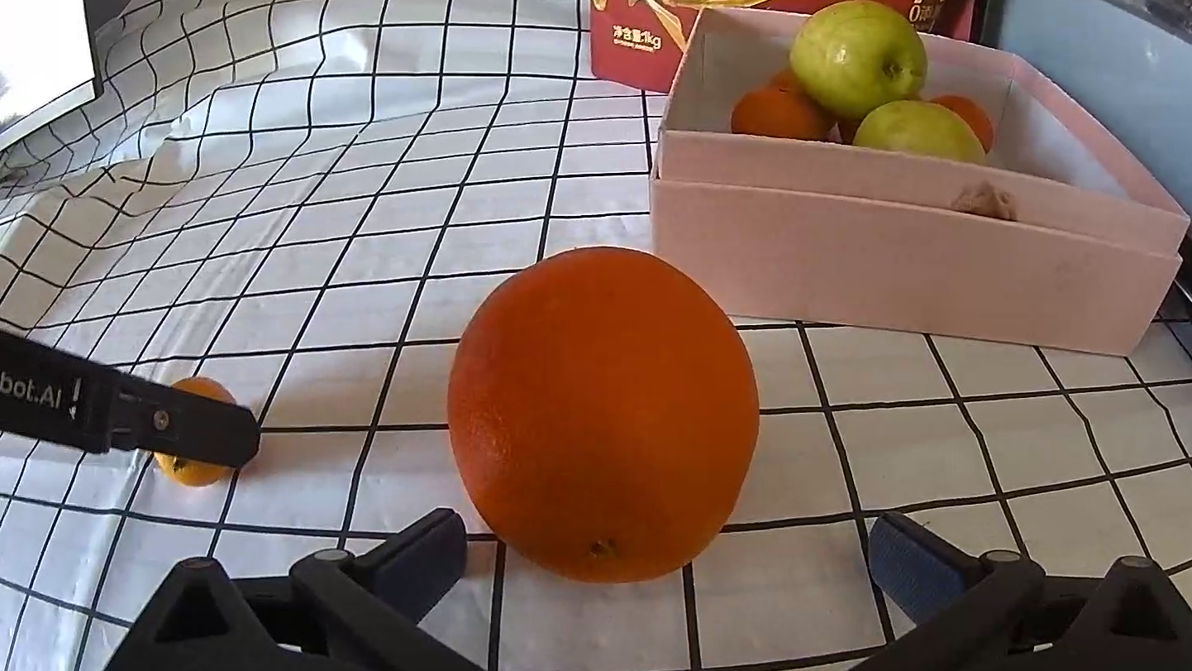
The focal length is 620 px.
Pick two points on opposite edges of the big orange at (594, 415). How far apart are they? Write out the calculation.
Actual size ~ 5.8 cm
Edges: (446, 415), (759, 415)
Apparent size = 759 - 446 = 313 px
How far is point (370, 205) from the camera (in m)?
0.282
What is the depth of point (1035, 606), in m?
0.070
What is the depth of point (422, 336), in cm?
21.2
